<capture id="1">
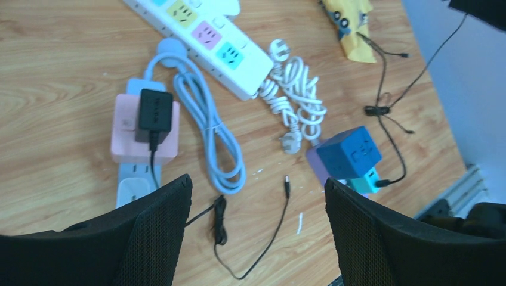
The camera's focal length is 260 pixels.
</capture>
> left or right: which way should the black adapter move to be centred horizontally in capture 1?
Right.
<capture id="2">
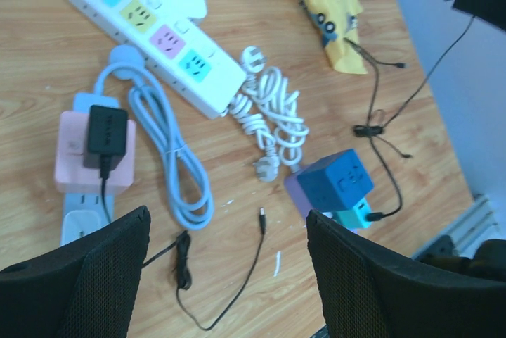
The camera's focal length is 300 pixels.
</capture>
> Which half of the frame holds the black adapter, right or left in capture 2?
Left.
